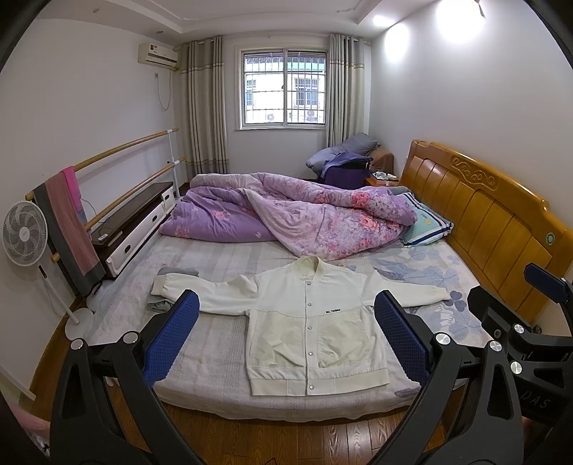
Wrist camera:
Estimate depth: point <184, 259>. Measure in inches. 44.1
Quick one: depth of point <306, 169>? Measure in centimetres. 349.5
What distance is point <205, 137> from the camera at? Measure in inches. 123.8
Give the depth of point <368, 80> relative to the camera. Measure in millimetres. 2721
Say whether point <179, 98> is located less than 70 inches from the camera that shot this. no
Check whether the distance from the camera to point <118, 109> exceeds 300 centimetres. no
